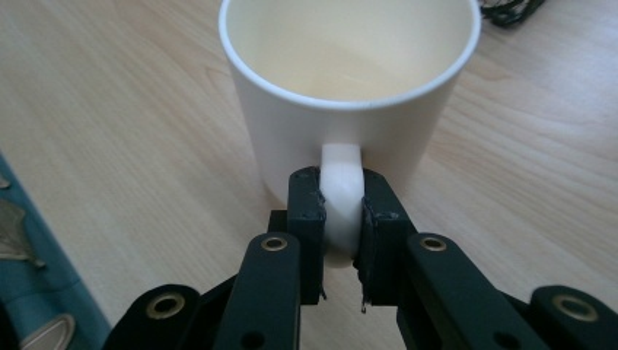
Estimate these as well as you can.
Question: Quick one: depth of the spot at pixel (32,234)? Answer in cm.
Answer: 22.6cm

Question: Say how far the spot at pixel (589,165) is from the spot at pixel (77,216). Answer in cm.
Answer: 27.8cm

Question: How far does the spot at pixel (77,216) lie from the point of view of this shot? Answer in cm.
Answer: 17.1cm

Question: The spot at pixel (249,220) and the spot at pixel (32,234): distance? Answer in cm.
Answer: 18.0cm

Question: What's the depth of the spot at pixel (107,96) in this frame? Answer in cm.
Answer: 21.0cm

